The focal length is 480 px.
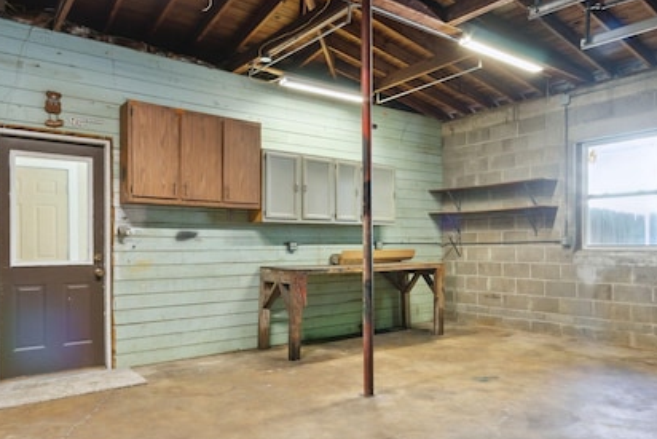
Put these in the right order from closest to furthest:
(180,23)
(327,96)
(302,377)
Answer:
(302,377) < (180,23) < (327,96)

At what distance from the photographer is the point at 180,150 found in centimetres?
481

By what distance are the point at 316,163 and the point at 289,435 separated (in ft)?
11.5

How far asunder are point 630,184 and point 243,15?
4.61 meters

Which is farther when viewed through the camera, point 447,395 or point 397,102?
point 397,102

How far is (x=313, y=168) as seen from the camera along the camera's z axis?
227 inches

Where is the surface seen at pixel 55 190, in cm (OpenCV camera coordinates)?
(-248, -25, 460)

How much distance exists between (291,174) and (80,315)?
8.33ft

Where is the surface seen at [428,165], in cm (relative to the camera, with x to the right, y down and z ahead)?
(152, -81, 725)

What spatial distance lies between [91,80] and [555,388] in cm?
489

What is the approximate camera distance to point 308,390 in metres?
3.83

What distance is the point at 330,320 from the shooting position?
6.05 metres

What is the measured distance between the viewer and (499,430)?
9.47 ft

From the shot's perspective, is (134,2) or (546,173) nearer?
(134,2)

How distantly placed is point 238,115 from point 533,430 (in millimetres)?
4255

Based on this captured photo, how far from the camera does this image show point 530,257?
6.16m

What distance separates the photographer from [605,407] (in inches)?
128

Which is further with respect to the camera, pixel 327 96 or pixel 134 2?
pixel 327 96

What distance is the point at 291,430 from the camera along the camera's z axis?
3007 millimetres

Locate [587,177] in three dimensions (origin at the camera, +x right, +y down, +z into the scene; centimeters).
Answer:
(322, -51, 579)

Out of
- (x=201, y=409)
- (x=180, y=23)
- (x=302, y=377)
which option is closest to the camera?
(x=201, y=409)

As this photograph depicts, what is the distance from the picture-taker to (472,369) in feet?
14.2

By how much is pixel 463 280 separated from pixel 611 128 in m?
2.78
